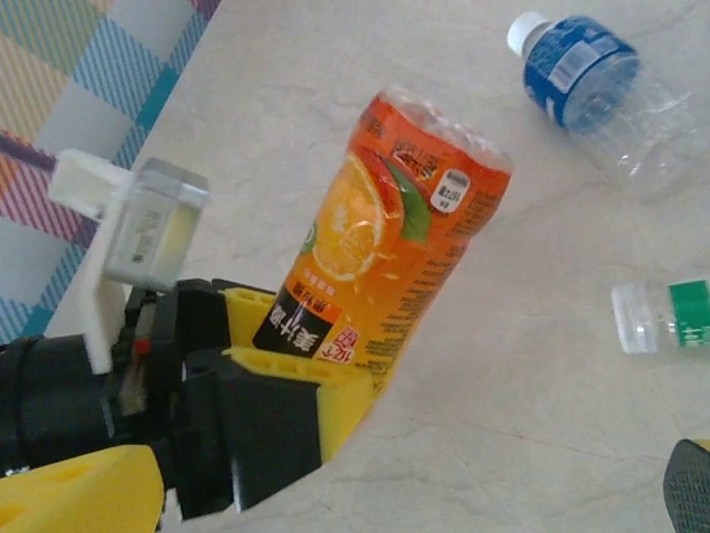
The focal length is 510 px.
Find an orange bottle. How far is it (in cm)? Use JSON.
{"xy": [399, 254], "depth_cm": 19.2}
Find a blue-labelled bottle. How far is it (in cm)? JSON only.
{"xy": [596, 79], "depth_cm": 31.9}
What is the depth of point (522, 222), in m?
0.370
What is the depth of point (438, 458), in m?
0.341
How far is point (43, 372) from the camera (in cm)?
18.6
